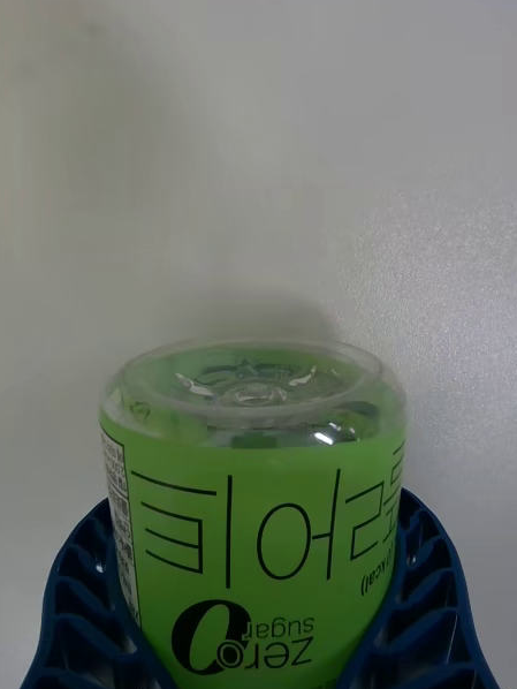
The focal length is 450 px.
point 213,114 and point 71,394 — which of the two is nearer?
point 213,114

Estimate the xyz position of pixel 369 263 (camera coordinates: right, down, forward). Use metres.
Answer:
(0.032, -0.023, 0.130)

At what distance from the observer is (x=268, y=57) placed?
0.124 m

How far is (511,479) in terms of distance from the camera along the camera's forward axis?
0.440 feet

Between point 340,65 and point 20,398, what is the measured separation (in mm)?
143

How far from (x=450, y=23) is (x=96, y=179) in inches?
4.23

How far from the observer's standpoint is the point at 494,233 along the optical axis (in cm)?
12.3

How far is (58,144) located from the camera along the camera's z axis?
0.446 feet

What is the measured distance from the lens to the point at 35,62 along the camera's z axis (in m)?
0.133

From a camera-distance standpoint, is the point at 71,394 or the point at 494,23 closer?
the point at 494,23

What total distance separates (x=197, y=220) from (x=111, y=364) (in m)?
0.054

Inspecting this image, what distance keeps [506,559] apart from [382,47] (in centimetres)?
15.4

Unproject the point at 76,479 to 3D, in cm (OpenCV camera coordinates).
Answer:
(-6.2, 4.6, 15.4)

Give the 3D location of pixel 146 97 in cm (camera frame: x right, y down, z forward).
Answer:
(-3.3, -7.2, 13.0)

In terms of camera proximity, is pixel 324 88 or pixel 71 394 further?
pixel 71 394

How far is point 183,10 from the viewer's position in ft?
0.410

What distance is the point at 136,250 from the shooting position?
138 mm

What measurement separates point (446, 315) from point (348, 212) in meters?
0.041

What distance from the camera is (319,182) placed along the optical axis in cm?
12.8

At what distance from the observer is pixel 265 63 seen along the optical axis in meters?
0.125

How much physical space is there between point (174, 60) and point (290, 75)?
0.111ft
